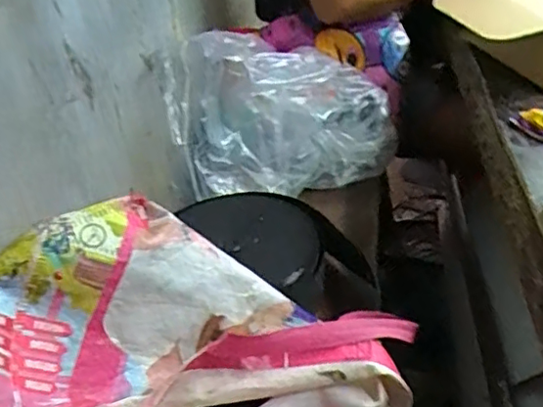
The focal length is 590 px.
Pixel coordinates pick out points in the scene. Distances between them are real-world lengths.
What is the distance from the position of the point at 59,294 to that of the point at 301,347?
0.711ft

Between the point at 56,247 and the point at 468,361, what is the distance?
36.02 inches

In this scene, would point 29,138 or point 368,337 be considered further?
point 29,138

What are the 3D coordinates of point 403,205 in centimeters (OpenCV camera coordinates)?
(38.1, 0.7, 169.7)

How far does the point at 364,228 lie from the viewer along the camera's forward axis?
871 mm

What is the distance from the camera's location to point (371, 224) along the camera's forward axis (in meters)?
0.872

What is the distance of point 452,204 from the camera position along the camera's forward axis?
1377mm

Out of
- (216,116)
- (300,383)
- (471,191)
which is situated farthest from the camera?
(471,191)

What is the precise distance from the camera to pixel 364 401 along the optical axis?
1.694 ft

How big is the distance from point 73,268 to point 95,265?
18 mm

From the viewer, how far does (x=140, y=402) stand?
1.732 ft

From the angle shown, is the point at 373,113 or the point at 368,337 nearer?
the point at 368,337

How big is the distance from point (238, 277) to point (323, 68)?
0.477 metres

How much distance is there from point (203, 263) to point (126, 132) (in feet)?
0.938

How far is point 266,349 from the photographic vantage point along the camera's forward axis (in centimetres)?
52.5

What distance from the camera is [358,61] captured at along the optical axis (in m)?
1.074

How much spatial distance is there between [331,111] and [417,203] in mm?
797

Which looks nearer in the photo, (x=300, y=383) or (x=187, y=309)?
(x=300, y=383)

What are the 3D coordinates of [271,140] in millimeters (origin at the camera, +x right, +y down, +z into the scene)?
(0, -101, 951)

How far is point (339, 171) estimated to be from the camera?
926mm

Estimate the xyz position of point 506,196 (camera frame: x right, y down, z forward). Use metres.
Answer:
(0.236, -0.007, 0.589)

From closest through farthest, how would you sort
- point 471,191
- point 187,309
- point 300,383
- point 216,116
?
point 300,383 < point 187,309 < point 216,116 < point 471,191

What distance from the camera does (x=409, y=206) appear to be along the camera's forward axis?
1.692 m
